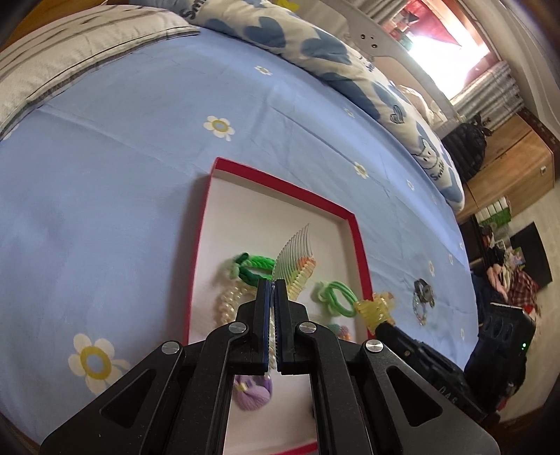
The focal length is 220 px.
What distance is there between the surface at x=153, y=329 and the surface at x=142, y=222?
Around 9.2 cm, point to point.
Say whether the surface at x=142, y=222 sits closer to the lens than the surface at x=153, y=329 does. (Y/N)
N
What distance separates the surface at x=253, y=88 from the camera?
Around 37.2 cm.
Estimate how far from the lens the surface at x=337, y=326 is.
Somewhere near 21.6 cm.
